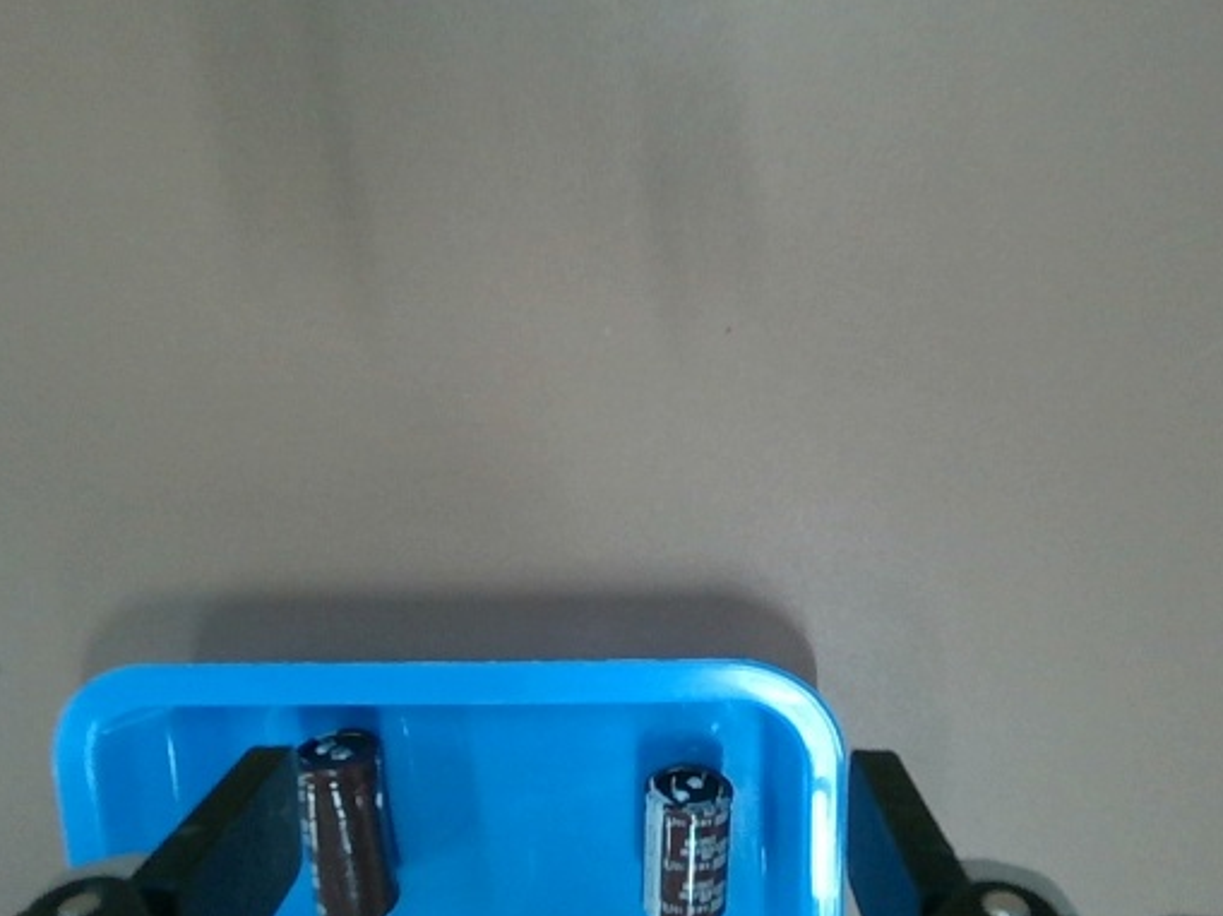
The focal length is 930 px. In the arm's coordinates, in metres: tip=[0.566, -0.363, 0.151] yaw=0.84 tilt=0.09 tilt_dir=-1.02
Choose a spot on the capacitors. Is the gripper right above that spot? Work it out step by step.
Capacitors: at (693, 847)
Going straight down, the gripper lands at: (614, 548)
Offset right in the image: about 0.025 m
Offset up in the image: about -0.091 m
Image right, in the arm's axes = (cos(yaw), sin(yaw)) = (cos(0.84), sin(0.84)) = (0.667, 0.745)
Image up, in the arm's axes = (-sin(yaw), cos(yaw)) = (-0.745, 0.667)
Move = offset right * image right + offset up * image up = 0.025 * (0.667, 0.745) + (-0.091) * (-0.745, 0.667) = (0.084, -0.042) m
Target = tip + move = (0.566, -0.363) + (0.084, -0.042) = (0.650, -0.405) m
Distance to move = sqrt(0.084^2 + (-0.042)^2) = 0.094 m
Lined up (within 0.02 m)? 0.094 >= 0.02, so no
